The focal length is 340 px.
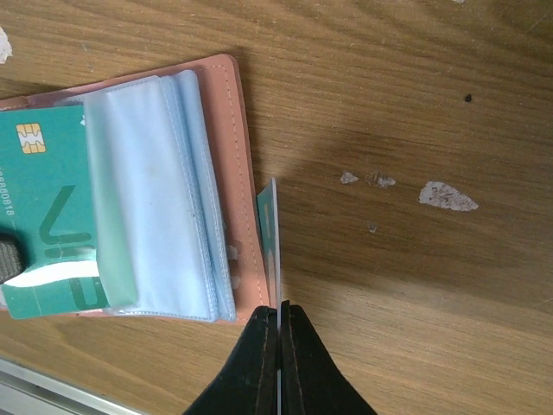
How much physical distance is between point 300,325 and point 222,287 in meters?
0.061

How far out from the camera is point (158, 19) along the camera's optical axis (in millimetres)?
126

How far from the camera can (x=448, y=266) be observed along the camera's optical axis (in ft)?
0.385

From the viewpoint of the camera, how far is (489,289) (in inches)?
4.54

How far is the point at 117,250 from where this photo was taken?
13.6cm

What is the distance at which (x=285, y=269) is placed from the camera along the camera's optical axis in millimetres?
135

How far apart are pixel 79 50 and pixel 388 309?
16.1 cm

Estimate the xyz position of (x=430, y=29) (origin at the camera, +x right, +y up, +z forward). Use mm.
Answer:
(47, 55, 103)

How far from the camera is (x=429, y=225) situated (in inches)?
4.56

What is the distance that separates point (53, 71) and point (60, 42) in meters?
0.012

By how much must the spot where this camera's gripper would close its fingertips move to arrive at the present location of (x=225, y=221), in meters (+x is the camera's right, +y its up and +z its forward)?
(-0.020, 0.028, 0.033)

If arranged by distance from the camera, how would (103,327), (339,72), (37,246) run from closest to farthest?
1. (339,72)
2. (37,246)
3. (103,327)

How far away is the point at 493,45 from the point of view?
0.326 ft

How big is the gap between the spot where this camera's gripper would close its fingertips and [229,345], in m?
0.066

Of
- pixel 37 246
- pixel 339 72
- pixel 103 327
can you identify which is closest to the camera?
pixel 339 72

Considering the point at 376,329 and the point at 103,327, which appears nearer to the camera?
the point at 376,329

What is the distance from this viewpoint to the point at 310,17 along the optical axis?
111 millimetres

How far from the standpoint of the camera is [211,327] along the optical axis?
0.151m

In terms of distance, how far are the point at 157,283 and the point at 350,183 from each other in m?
0.085

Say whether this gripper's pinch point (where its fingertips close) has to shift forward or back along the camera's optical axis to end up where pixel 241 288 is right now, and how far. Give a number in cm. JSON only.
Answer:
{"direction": "forward", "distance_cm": 3.9}

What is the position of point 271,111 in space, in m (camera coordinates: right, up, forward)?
(-0.002, 0.035, 0.122)

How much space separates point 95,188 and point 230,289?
2.58 inches

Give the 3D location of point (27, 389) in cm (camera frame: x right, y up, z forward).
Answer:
(-14.9, -10.8, 20.0)

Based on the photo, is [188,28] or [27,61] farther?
[27,61]

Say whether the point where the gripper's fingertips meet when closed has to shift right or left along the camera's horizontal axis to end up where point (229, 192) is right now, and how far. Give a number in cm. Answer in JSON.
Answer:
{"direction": "left", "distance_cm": 1.9}
